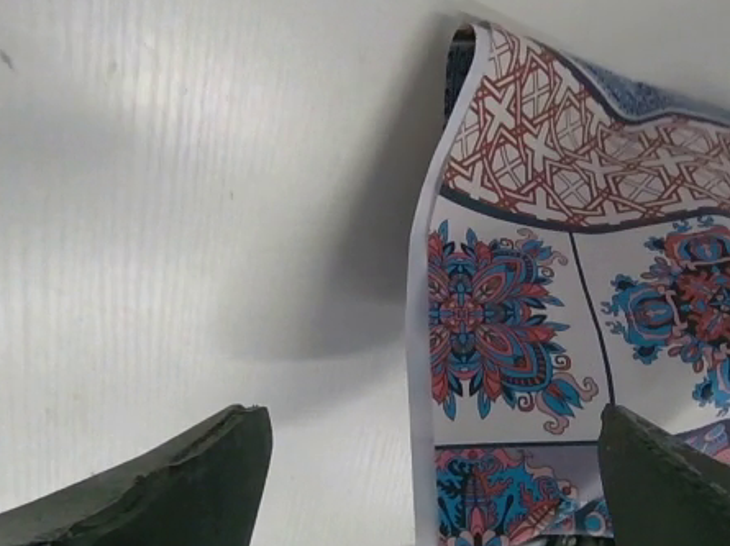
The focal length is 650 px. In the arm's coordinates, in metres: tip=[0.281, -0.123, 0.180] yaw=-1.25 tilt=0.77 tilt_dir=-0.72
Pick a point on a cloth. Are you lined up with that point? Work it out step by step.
Cloth: pixel (655, 253)
Going straight down, the gripper lands at: (173, 227)
Gap right in the picture ≈ 0.174 m
Gap up in the picture ≈ -0.022 m
Picture right, in the arm's axes = (cos(yaw), sin(yaw)) = (cos(-1.25), sin(-1.25)) = (0.315, -0.949)
Picture up, in the arm's axes = (-sin(yaw), cos(yaw)) = (0.949, 0.315)
Move = gap right × picture right + gap up × picture up = 0.174 × (0.315, -0.949) + (-0.022) × (0.949, 0.315) = (0.034, -0.172) m
Goal = tip + move = (0.281, -0.123) + (0.034, -0.172) = (0.315, -0.295) m
Length of the move = √(0.034² + (-0.172)²) = 0.175 m
Lined up (within 0.02 m)? 0.175 ≥ 0.02, so no
